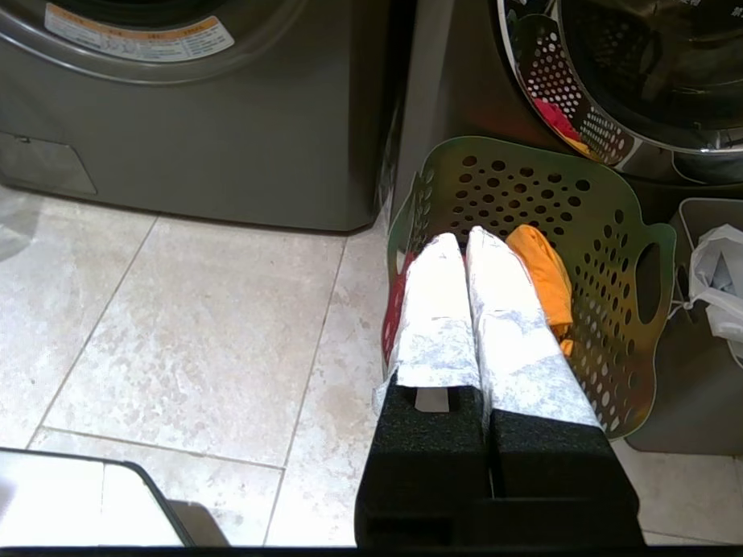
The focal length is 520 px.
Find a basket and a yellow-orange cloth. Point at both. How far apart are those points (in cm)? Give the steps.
Basket: at (492, 183), depth ≈ 72.6 cm
Yellow-orange cloth: at (542, 261), depth ≈ 73.9 cm
Offset in the image plane ≈ 13.0 cm
Depth offset = 73.9 - 72.6 = 1.3 cm
Total distance = sqrt(offset in the image plane^2 + depth offset^2) = sqrt(13.0^2 + 1.3^2) = 13.1 cm
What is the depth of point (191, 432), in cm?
72.9
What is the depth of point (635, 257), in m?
0.62
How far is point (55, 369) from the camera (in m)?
0.75
